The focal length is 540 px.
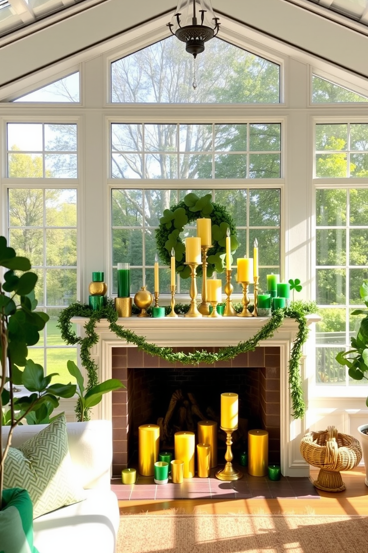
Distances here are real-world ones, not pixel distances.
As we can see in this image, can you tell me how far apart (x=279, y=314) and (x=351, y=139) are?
1702 millimetres

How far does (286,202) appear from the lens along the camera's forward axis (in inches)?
177

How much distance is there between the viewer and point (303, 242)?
451 cm

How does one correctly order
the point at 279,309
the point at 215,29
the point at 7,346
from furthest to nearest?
1. the point at 279,309
2. the point at 215,29
3. the point at 7,346

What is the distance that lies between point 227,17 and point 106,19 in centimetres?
97

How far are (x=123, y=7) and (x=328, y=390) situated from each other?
3.53m

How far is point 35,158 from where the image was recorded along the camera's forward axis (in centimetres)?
454

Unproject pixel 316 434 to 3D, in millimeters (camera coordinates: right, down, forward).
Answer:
(1024, 1214, 4150)

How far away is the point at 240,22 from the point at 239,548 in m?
3.82

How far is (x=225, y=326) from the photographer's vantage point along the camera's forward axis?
415cm

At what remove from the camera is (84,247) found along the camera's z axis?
4.49m

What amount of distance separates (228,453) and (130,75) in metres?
3.18

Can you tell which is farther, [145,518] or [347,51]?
[347,51]

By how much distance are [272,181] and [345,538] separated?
2.71m

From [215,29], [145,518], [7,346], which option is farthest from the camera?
[145,518]

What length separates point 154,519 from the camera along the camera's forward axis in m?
3.46

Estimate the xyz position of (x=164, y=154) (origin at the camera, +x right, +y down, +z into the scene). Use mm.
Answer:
(-161, -1032, 4564)

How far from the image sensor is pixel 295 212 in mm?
4496

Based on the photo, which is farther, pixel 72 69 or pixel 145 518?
pixel 72 69

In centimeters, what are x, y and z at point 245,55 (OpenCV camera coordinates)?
(52, -185, 454)

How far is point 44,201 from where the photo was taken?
14.9 feet

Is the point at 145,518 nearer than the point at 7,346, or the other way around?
the point at 7,346

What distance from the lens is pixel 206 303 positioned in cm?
426
